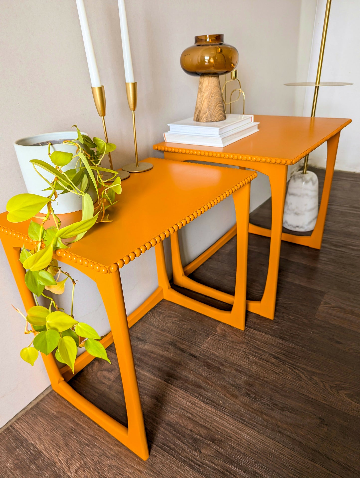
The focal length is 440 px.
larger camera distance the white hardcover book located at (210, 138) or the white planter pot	the white hardcover book
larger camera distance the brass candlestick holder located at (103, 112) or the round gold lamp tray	the round gold lamp tray
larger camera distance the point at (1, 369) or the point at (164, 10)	the point at (164, 10)
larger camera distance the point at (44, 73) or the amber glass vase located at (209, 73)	the amber glass vase located at (209, 73)
